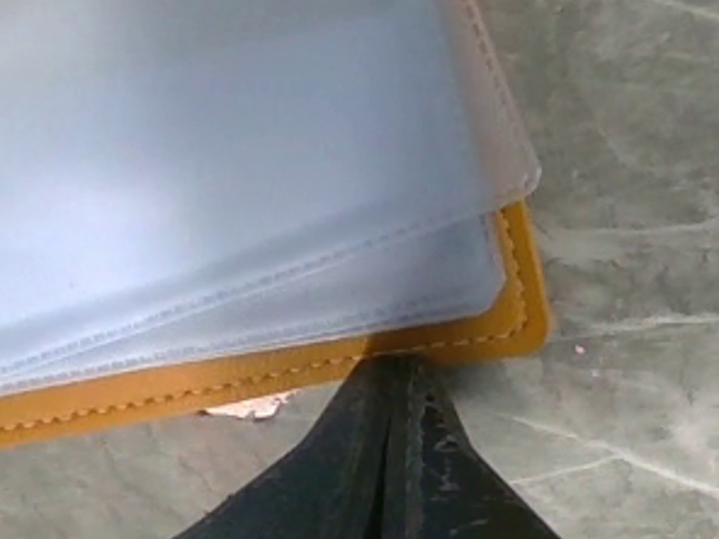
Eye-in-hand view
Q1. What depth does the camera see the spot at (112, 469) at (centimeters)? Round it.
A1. 17cm

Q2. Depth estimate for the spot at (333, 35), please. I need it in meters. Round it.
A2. 0.12m

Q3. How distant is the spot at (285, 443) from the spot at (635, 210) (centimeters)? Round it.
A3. 6cm

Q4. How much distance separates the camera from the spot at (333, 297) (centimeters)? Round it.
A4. 13cm

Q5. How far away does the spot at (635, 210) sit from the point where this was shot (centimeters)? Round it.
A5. 13cm

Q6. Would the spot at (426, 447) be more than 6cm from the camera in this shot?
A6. yes

